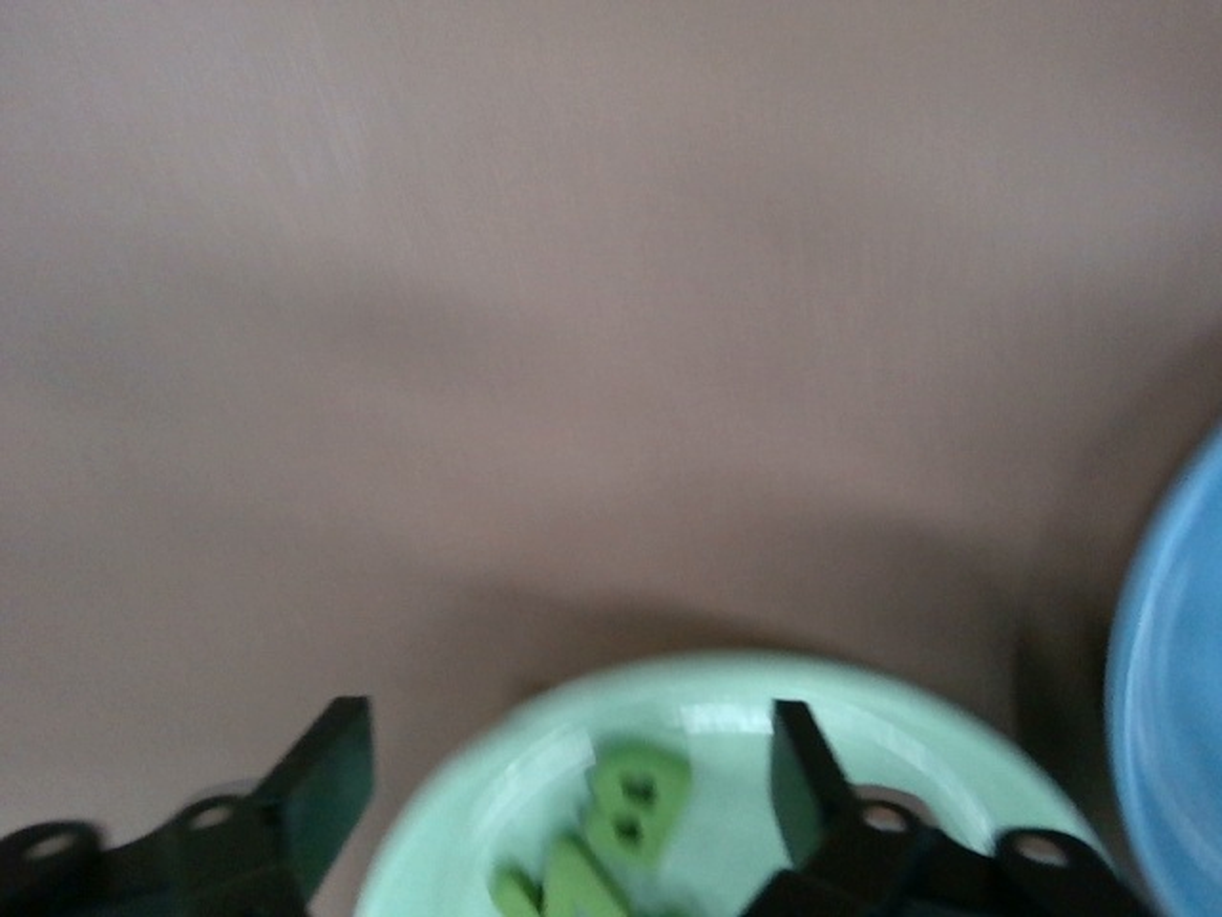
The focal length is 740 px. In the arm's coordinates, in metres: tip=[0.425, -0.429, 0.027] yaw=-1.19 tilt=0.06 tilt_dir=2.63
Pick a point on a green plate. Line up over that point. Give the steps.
Green plate: at (506, 793)
Going straight down, the gripper lands at: (578, 712)
Error right in the picture ≈ -0.021 m
Error up in the picture ≈ -0.027 m
Picture right, in the arm's axes = (cos(yaw), sin(yaw)) = (cos(-1.19), sin(-1.19)) = (0.372, -0.928)
Picture up, in the arm's axes = (-sin(yaw), cos(yaw)) = (0.928, 0.372)
Move = error right · picture right + error up · picture up = -0.021 · (0.372, -0.928) + (-0.027) · (0.928, 0.372) = (-0.033, 0.009) m
Goal = tip + move = (0.425, -0.429) + (-0.033, 0.009) = (0.392, -0.420) m
Length of the move = √((-0.033)² + 0.009²) = 0.034 m
Lined up before moving (within 0.02 m)? 0.034 ≥ 0.02, so no
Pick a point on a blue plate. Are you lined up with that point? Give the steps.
Blue plate: at (1165, 663)
Going straight down, the gripper lands at: (578, 712)
Error right in the picture ≈ 0.140 m
Error up in the picture ≈ 0.012 m
Picture right, in the arm's axes = (cos(yaw), sin(yaw)) = (cos(-1.19), sin(-1.19)) = (0.372, -0.928)
Picture up, in the arm's axes = (-sin(yaw), cos(yaw)) = (0.928, 0.372)
Move = error right · picture right + error up · picture up = 0.140 · (0.372, -0.928) + 0.012 · (0.928, 0.372) = (0.063, -0.125) m
Goal = tip + move = (0.425, -0.429) + (0.063, -0.125) = (0.488, -0.554) m
Length of the move = √(0.063² + (-0.125)²) = 0.140 m
Lined up (within 0.02 m)? 0.140 ≥ 0.02, so no
